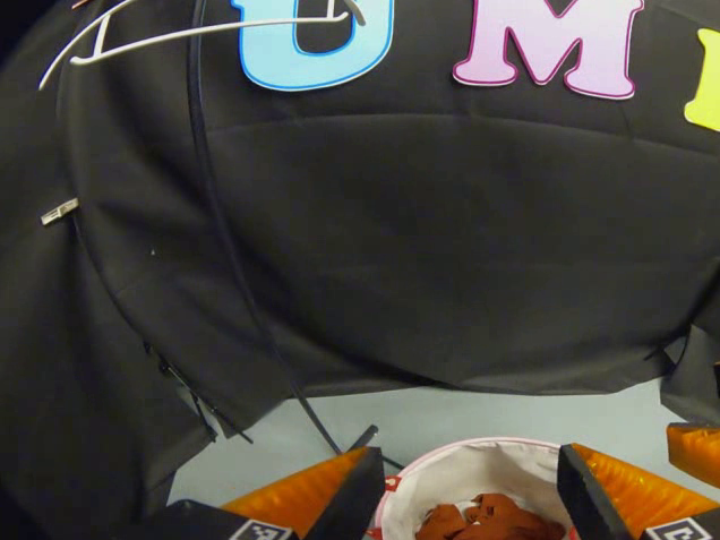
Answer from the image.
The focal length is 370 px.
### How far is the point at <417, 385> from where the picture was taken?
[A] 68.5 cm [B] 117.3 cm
[B] 117.3 cm

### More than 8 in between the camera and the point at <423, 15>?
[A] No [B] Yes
[B] Yes

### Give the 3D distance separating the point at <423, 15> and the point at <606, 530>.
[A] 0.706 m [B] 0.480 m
[A] 0.706 m

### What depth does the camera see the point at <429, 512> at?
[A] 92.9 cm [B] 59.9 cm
[B] 59.9 cm

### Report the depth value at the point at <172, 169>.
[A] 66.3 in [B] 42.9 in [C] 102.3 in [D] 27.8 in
[D] 27.8 in

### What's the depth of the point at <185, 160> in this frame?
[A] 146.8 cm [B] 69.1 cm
[B] 69.1 cm

